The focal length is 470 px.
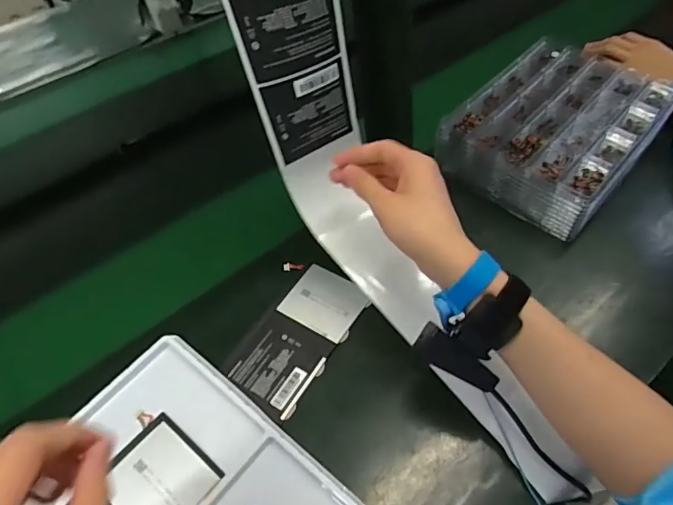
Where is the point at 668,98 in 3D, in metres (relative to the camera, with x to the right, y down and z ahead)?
(0.427, -0.198, 0.571)

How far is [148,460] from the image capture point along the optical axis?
0.441m

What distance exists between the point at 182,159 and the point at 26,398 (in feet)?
1.437

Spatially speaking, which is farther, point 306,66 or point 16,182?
point 16,182

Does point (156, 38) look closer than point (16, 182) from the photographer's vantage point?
No

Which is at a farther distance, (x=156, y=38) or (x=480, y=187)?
(x=156, y=38)

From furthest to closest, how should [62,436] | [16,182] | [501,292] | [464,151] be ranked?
[16,182]
[464,151]
[501,292]
[62,436]

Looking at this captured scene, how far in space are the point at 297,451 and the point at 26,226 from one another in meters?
0.564

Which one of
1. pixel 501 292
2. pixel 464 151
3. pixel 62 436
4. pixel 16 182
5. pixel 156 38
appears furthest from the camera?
pixel 156 38

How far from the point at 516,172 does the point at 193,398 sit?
431 mm

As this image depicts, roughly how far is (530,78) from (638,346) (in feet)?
1.386

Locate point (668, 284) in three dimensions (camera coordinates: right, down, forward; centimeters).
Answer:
(45.2, 4.4, 60.4)

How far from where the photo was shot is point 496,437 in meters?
0.402

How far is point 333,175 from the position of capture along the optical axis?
436mm

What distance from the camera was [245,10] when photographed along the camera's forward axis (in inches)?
14.05

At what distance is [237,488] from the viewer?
16.46 inches

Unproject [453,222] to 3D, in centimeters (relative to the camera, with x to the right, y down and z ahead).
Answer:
(9.3, -2.4, 36.4)

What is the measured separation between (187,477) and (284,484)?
0.088 m

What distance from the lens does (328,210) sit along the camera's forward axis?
0.493 meters

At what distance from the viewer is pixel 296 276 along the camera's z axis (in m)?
0.553

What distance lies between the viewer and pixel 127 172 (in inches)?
30.95

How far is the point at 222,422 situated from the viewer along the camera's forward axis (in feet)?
1.494

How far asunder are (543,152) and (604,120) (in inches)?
4.06
